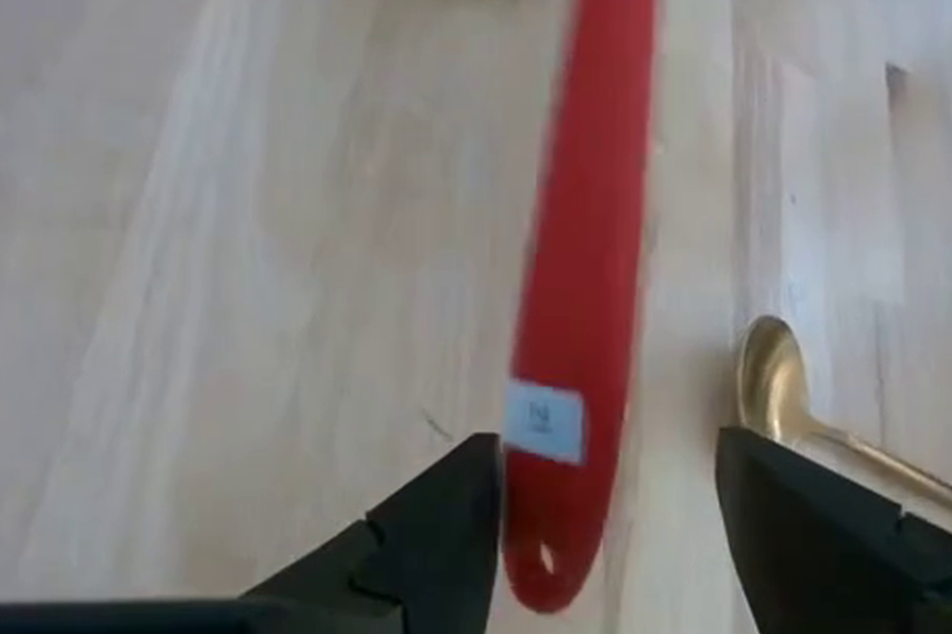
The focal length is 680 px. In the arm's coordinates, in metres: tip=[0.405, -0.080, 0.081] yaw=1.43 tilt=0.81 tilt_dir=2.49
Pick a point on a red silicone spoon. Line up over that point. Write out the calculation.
Red silicone spoon: pixel (566, 400)
Going straight down, the gripper lands at: (603, 453)
Offset right in the picture ~ -0.013 m
Offset up in the picture ~ 0.005 m
Picture right, in the arm's axes = (cos(yaw), sin(yaw)) = (cos(1.43), sin(1.43)) = (0.140, 0.990)
Picture up, in the arm's axes = (-sin(yaw), cos(yaw)) = (-0.990, 0.140)
Move = offset right * picture right + offset up * picture up = -0.013 * (0.140, 0.990) + 0.005 * (-0.990, 0.140) = (-0.007, -0.012) m
New position = tip + move = (0.405, -0.080) + (-0.007, -0.012) = (0.398, -0.092) m
Distance to move = sqrt((-0.007)**2 + (-0.012)**2) = 0.014 m
Lined up before moving (within 0.02 m)? 0.014 < 0.02, so yes
